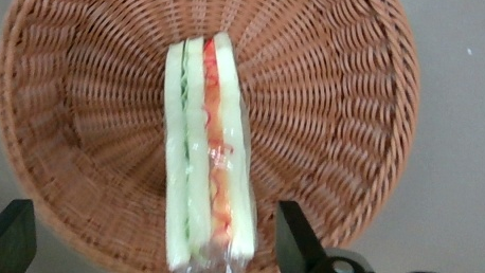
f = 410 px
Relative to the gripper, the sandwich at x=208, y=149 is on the right.
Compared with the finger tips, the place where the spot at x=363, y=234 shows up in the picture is lower.
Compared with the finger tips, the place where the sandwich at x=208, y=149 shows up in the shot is higher.
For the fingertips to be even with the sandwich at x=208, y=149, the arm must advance 0.087 metres.
